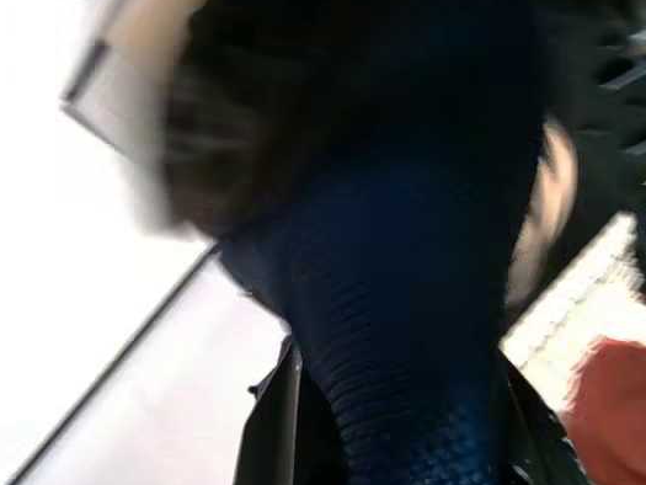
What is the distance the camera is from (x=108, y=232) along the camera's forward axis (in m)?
1.669

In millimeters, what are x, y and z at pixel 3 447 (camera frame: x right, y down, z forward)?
(-1085, 696, 1597)

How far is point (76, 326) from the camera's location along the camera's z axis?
1658mm

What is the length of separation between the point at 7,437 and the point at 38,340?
352 mm

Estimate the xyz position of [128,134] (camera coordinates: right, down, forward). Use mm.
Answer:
(-553, -306, 1390)

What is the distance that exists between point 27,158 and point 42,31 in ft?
1.280

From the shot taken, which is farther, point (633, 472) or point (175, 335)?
point (175, 335)

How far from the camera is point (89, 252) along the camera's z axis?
5.400ft

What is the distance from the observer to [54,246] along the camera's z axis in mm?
1588

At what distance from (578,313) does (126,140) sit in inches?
55.74

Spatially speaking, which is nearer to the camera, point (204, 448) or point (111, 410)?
point (204, 448)

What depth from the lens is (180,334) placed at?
5.146 ft

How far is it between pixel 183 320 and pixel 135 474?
1.746 feet

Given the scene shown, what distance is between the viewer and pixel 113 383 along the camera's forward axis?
1.638m

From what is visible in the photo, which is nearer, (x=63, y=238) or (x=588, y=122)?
(x=588, y=122)

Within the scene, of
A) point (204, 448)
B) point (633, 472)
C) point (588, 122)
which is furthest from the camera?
point (204, 448)

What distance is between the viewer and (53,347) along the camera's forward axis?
1.629 m

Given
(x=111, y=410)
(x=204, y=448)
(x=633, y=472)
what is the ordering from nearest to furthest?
(x=633, y=472)
(x=204, y=448)
(x=111, y=410)

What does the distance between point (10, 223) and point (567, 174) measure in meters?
1.634

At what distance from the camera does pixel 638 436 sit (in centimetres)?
25.8

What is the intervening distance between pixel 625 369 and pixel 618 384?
11 millimetres

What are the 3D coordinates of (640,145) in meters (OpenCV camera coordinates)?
(0.251, -0.076, 0.380)

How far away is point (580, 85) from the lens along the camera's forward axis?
1.180 feet
